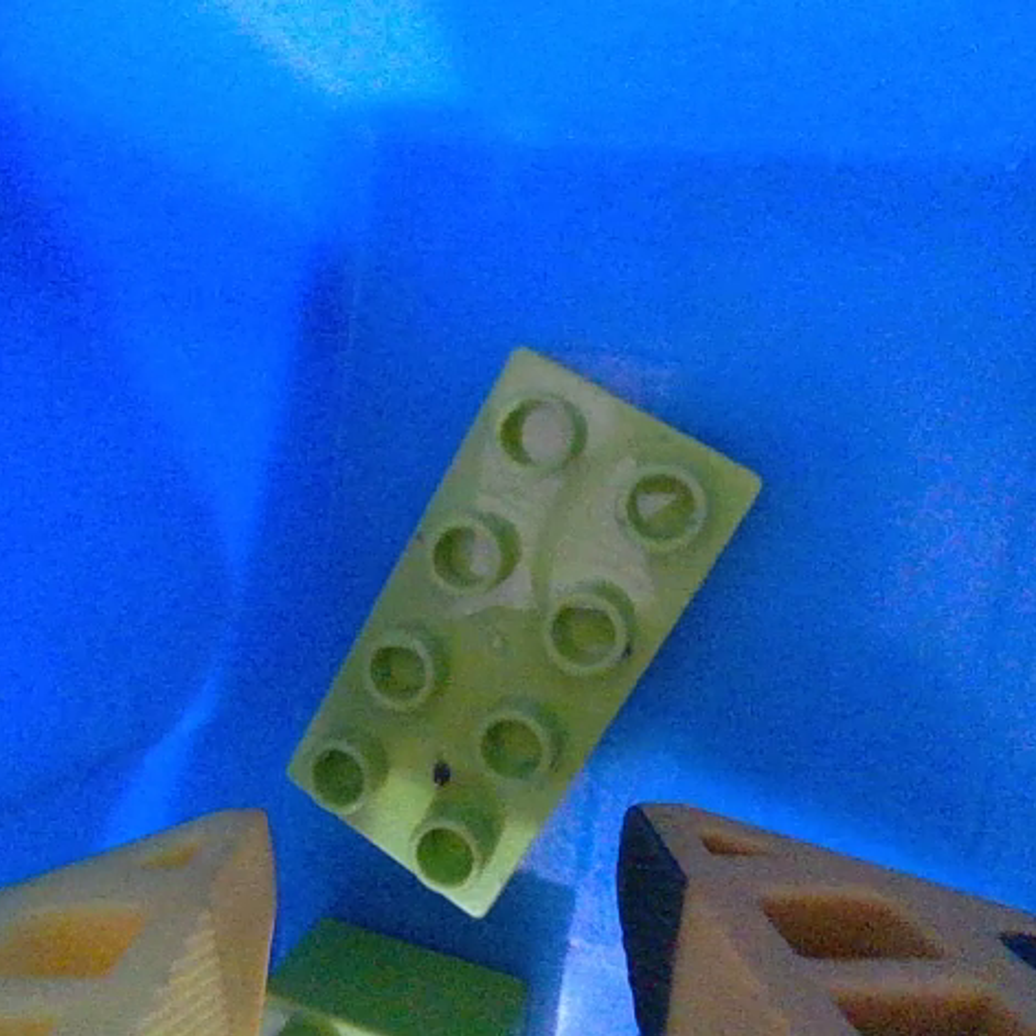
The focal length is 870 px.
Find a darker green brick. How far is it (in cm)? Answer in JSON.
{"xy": [398, 999], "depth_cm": 10.9}
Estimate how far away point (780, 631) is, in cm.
9.8
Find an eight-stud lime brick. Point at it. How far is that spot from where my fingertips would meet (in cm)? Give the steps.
Where the fingertips would meet: at (446, 855), depth ~ 9.3 cm
Eight-stud lime brick: at (521, 626), depth ~ 10.1 cm
Ahead = object depth - fingertip depth = 10.1 - 9.3 = 0.8 cm
Right of the fingertips ~ 0.9 cm
Down from the fingertips ~ -2.4 cm
Distance = sqrt(ahead**2 + right**2 + down**2) = sqrt(0.8**2 + 0.9**2 + (-2.4)**2) = 2.7 cm
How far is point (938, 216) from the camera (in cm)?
9.0
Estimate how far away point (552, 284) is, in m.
0.103
